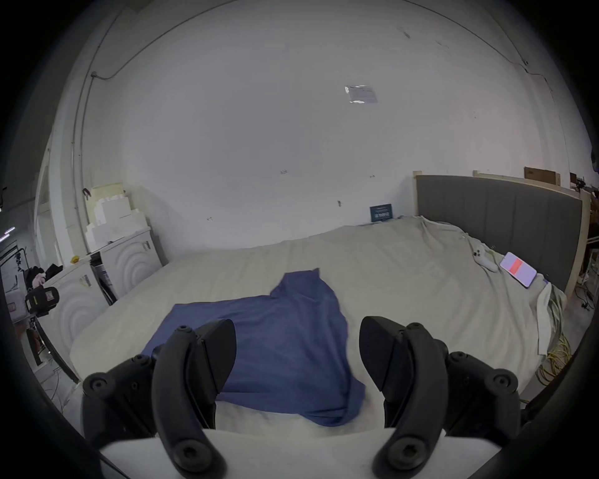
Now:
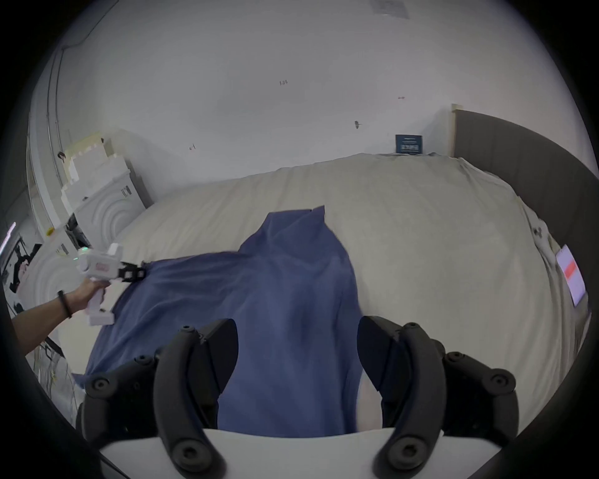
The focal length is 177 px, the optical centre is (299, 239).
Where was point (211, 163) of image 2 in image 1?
[226, 233]
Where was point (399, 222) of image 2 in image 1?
[365, 272]
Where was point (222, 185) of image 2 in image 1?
[237, 252]
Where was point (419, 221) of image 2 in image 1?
[379, 269]
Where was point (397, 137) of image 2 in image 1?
[371, 208]
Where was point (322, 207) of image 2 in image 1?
[317, 268]
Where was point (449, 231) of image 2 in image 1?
[399, 271]
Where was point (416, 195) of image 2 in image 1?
[379, 253]
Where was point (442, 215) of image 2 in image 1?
[396, 262]
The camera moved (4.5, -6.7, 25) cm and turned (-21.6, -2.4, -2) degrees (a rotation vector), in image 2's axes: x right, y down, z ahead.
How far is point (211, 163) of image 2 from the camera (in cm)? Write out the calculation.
Match in image 1: (226, 233)
Lens distortion: too large to triangulate
Depth: about 95.7 cm
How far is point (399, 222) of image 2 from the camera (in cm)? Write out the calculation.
Match in image 1: (365, 272)
Lens distortion: too large to triangulate
Depth: about 36.2 cm
